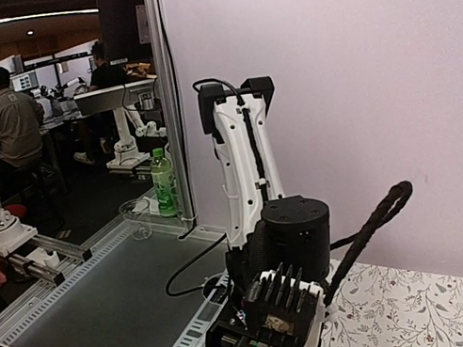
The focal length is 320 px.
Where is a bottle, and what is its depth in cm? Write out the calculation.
Position in the image: (163, 177)
Edges: (157, 149), (172, 216)
Apparent span = √((172 − 157)² + (216 − 149)²) = 69 px
Real span ≈ 20.6 cm
Distance from the camera = focal length × real span ÷ apparent span = 320 × 20.6 ÷ 69 = 95.5 cm
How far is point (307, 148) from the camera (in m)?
0.665
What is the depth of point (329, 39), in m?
0.531
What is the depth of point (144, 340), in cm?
56.9
